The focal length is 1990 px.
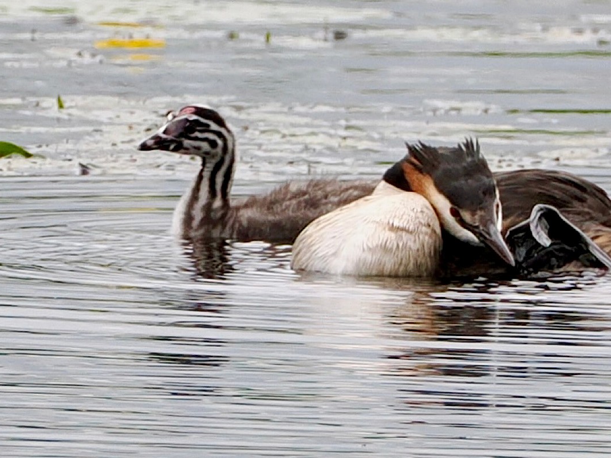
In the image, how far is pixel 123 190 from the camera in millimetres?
11574

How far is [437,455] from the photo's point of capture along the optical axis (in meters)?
5.41

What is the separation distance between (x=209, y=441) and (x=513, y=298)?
2.84 metres

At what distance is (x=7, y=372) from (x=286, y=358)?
3.07 feet

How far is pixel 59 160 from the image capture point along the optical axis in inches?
490

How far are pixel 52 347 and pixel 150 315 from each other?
749 millimetres

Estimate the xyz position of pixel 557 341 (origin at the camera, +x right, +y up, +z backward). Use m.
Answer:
(0.90, -0.40, -7.07)

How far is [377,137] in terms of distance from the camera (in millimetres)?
13342

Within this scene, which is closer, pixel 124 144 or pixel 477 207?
pixel 477 207

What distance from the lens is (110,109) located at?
14.8m

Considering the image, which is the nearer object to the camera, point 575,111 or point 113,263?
point 113,263

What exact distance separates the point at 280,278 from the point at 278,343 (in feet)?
5.52

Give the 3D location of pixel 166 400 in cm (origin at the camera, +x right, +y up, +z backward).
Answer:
(-42, -52, -602)

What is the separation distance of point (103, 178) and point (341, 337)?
5.17 m

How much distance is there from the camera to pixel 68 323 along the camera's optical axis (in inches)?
287

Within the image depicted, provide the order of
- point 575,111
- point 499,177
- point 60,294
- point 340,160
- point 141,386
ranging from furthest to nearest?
point 575,111 → point 340,160 → point 499,177 → point 60,294 → point 141,386

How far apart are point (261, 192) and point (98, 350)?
488cm

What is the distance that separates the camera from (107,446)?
5467 mm

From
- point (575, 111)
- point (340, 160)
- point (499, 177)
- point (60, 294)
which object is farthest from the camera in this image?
point (575, 111)

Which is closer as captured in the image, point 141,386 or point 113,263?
point 141,386

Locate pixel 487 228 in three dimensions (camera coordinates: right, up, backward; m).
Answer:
(0.78, 0.00, -8.56)

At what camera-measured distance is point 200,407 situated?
5.91 meters

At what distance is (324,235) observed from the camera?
8867 millimetres
